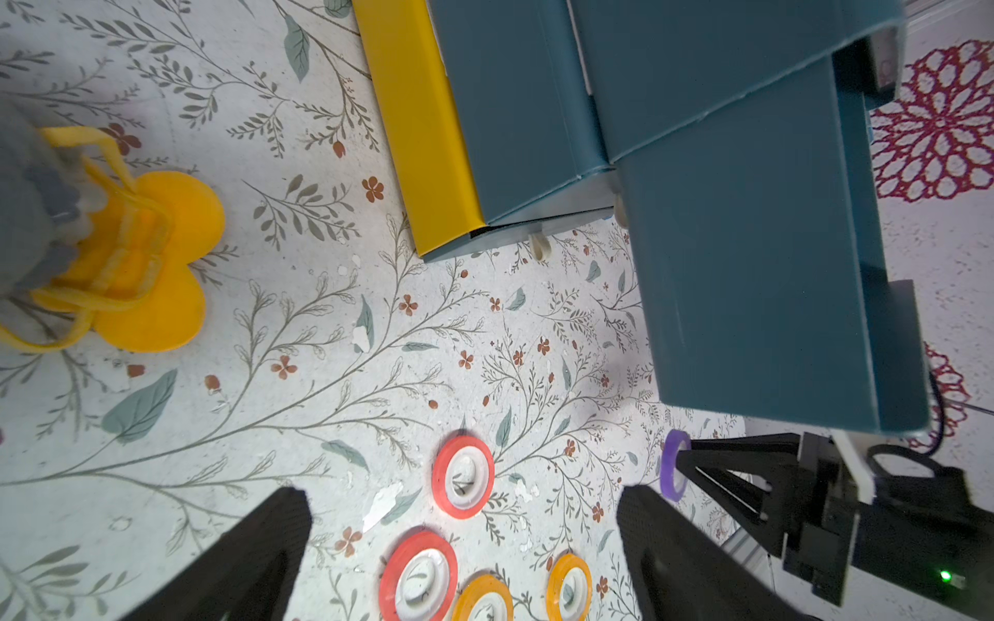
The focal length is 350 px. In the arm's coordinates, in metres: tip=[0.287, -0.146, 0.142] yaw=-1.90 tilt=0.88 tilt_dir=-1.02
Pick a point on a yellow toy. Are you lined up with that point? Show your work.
Yellow toy: pixel (129, 290)
Spot straight below the gripper: (330, 434)
Error right in the picture ≈ -0.092 m
Error up in the picture ≈ 0.067 m
Picture right, in the arm's axes = (cos(yaw), sin(yaw)) = (cos(-1.90), sin(-1.90)) = (-0.323, -0.946)
Picture up, in the arm's axes = (-sin(yaw), cos(yaw)) = (0.946, -0.323)
Move = error right × picture right + error up × picture up = -0.092 × (-0.323, -0.946) + 0.067 × (0.946, -0.323) = (0.093, 0.065) m
New position = tip + move = (0.287, -0.146) + (0.093, 0.065) = (0.380, -0.081) m
Length of the move = √(0.093² + 0.065²) = 0.113 m
Lined up (within 0.02 m)? 0.113 ≥ 0.02, so no
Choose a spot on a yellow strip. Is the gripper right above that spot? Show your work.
Yellow strip: pixel (415, 102)
Spot straight below the gripper: (330, 434)
Error right in the picture ≈ 0.025 m
Error up in the picture ≈ 0.184 m
Picture right, in the arm's axes = (cos(yaw), sin(yaw)) = (cos(-1.90), sin(-1.90)) = (-0.323, -0.946)
Picture up, in the arm's axes = (-sin(yaw), cos(yaw)) = (0.946, -0.323)
Move = error right × picture right + error up × picture up = 0.025 × (-0.323, -0.946) + 0.184 × (0.946, -0.323) = (0.166, -0.083) m
New position = tip + move = (0.287, -0.146) + (0.166, -0.083) = (0.453, -0.229) m
Length of the move = √(0.166² + (-0.083)²) = 0.186 m
Lined up (within 0.02 m)? 0.186 ≥ 0.02, so no
